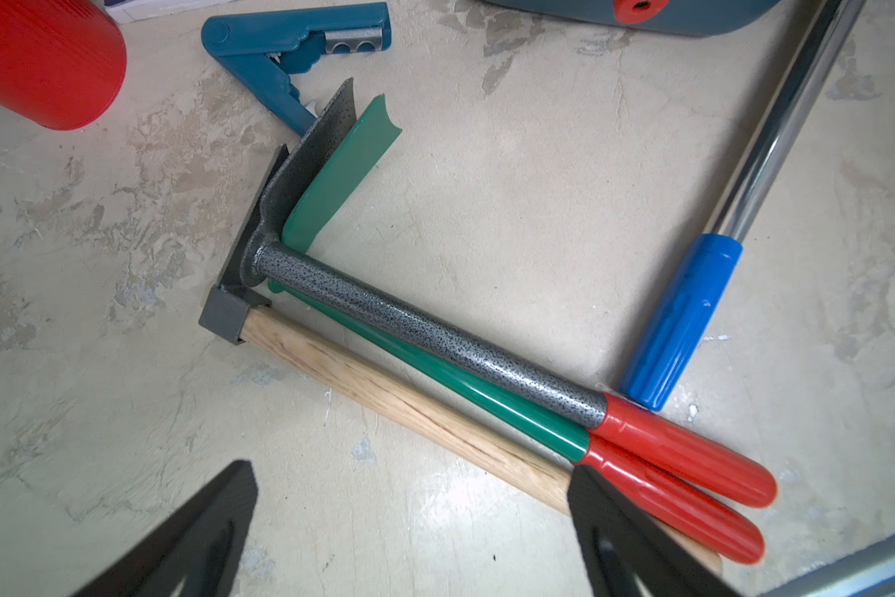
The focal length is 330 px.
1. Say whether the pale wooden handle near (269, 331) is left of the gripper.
yes
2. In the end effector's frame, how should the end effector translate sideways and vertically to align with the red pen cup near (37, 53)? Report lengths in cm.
To line the gripper up with the red pen cup near (37, 53) in its own frame, it should move 25.6 centimeters to the left and 12.1 centimeters up.
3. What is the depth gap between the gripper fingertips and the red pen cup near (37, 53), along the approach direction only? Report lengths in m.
The red pen cup near (37, 53) is 0.207 meters ahead.
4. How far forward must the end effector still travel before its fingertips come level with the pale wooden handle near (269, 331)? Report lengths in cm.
About 12.6 centimeters.
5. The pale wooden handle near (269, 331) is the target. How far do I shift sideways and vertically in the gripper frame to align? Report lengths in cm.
To line the gripper up with the pale wooden handle near (269, 331) in its own frame, it should move 9.8 centimeters to the left and 3.5 centimeters down.
